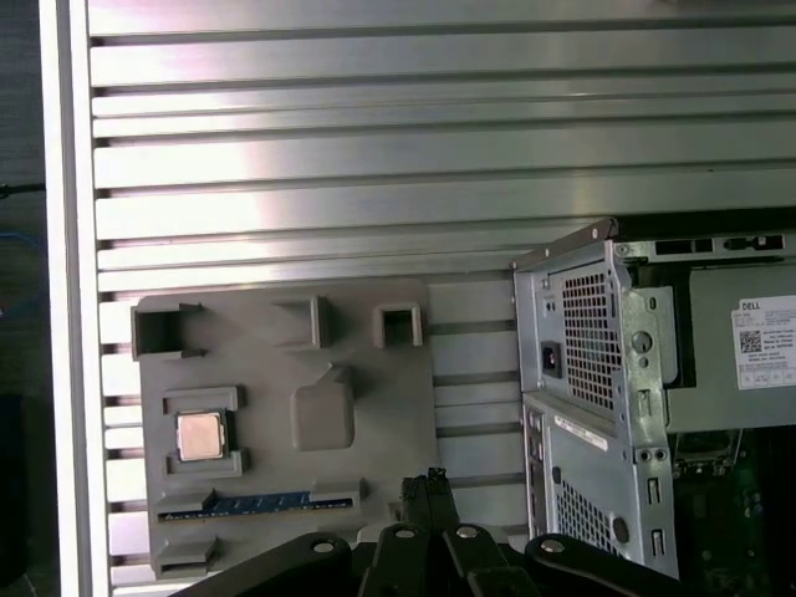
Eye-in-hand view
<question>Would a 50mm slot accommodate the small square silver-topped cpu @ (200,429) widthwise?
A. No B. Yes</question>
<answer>B</answer>
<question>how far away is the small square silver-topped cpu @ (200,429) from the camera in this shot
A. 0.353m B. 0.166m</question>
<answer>A</answer>
